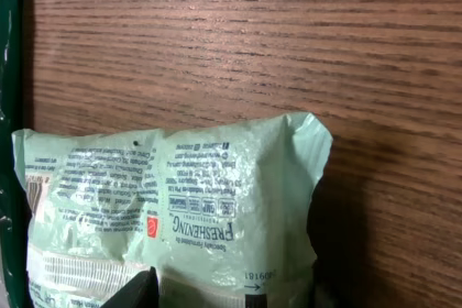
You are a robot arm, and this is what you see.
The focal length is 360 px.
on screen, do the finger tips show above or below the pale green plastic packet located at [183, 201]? below
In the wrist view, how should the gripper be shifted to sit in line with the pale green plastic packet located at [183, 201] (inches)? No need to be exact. left 0, up 1
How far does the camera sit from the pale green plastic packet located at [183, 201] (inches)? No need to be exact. 3
